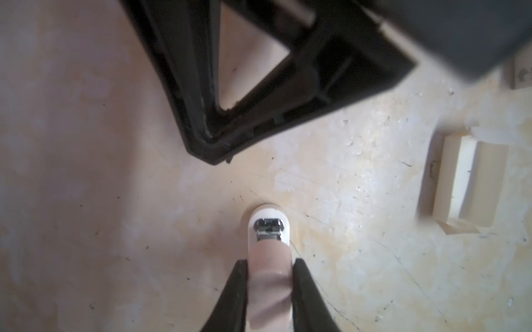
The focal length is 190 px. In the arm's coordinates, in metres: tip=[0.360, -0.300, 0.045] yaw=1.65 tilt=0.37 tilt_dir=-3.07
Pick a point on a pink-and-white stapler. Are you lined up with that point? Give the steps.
Pink-and-white stapler: at (269, 230)
Spot straight below the gripper: (268, 272)
Error right in the picture ≈ 0.001 m
Error up in the picture ≈ 0.015 m
Picture right, in the arm's axes = (cos(yaw), sin(yaw)) = (cos(1.65), sin(1.65)) = (-0.079, 0.997)
Picture up, in the arm's axes = (-sin(yaw), cos(yaw)) = (-0.997, -0.079)
Move = error right × picture right + error up × picture up = 0.001 × (-0.079, 0.997) + 0.015 × (-0.997, -0.079) = (-0.015, 0.000) m
Target = tip + move = (0.360, -0.300) + (-0.015, 0.000) = (0.345, -0.300) m
Length of the move = √((-0.015)² + 0.000²) = 0.015 m
Lined up (within 0.02 m)? 0.015 < 0.02, so yes
